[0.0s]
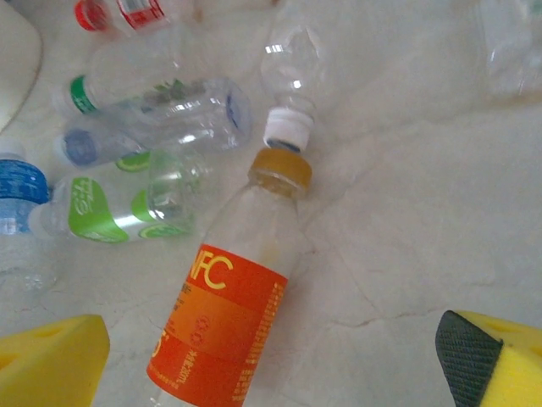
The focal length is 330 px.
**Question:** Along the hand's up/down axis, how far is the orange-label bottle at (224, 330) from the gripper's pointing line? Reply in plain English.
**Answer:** In the gripper's frame, the orange-label bottle at (224, 330) sits relative to its pointing line, up or down, at 6.1 cm down.

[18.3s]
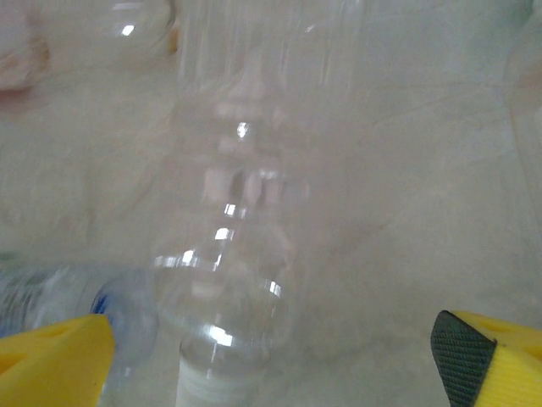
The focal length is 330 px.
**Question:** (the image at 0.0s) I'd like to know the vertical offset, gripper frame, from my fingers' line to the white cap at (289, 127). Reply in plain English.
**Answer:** Measured in the wrist cam image, the white cap at (289, 127)'s vertical distance from the end effector's aim line is 2.1 cm up.

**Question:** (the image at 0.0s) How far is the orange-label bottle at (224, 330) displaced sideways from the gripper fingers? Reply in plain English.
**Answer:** Taken left-right from the claw, the orange-label bottle at (224, 330) is located 2.3 cm to the left.

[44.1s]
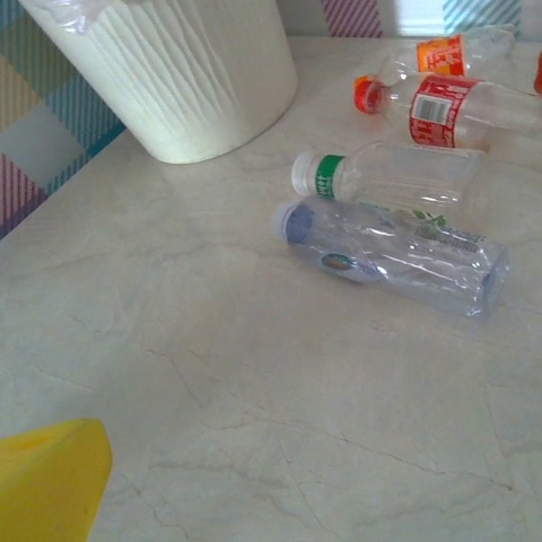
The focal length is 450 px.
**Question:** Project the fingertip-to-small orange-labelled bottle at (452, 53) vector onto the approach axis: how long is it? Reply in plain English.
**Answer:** Measured along the approach axis, the fingertips are short of the small orange-labelled bottle at (452, 53) by 38.7 cm.

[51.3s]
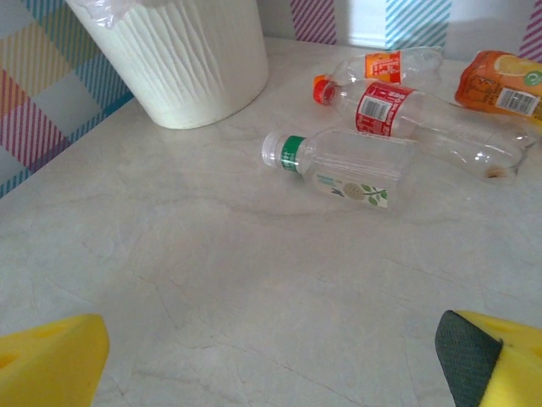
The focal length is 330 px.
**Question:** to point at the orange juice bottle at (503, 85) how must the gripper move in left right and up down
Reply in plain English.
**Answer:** The lateral and vertical move bringing the gripper in line with the orange juice bottle at (503, 85) is 23.3 cm to the right and 3.4 cm up.

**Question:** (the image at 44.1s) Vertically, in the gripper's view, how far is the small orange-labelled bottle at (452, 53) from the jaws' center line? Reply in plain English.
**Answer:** The vertical component of the small orange-labelled bottle at (452, 53)'s offset from the gripper axis, in the wrist image, is 7.4 cm up.

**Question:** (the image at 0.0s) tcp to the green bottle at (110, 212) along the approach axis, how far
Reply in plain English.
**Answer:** Ignoring sideways offset, the green bottle at (110, 212) is ahead of the fingertips along the tool axis by 13.2 cm.

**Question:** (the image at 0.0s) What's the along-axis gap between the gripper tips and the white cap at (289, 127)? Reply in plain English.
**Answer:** The remaining forward travel before the fingers are even with the white cap at (289, 127) is 15.1 cm.

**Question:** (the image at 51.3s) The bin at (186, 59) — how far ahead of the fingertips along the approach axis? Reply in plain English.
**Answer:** The axial distance from the jaws to the bin at (186, 59) is 39.2 cm.

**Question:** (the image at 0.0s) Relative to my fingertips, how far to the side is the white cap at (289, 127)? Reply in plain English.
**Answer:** Centering the tool tip on the white cap at (289, 127) calls for a sideways translation of 1.2 cm to the right.

